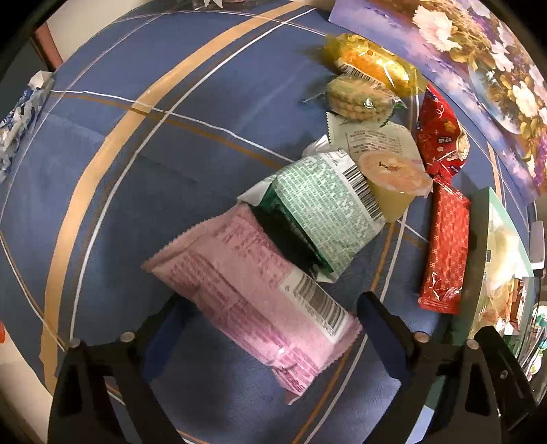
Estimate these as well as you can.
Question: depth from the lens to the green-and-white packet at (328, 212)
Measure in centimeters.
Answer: 10.0 cm

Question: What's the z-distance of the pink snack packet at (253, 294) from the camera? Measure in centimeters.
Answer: 8.1 cm

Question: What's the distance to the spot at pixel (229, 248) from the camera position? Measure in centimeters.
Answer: 8.6 cm

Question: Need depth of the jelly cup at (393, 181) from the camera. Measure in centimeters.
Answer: 10.0 cm

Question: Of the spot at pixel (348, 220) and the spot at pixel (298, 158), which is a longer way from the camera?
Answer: the spot at pixel (298, 158)

